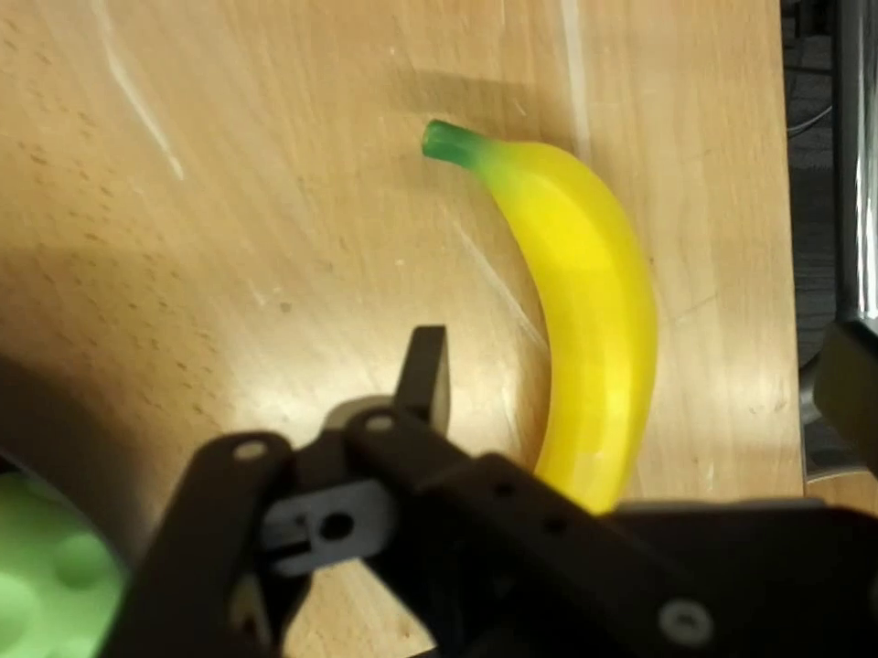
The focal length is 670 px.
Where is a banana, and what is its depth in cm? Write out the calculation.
Position in the image: (595, 312)
Opposite edges: (512, 142), (629, 476)
Apparent span = sqrt((629 - 512)^2 + (476 - 142)^2) = 354 px
Real span: about 12.5 cm
Depth = focal length * real span / apparent span = 670 * 12.5 / 354 = 23.7 cm
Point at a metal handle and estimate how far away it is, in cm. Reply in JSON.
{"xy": [869, 164], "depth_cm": 28.8}
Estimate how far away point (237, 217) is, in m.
0.204
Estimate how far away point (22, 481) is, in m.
0.194
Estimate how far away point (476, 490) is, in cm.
8.8
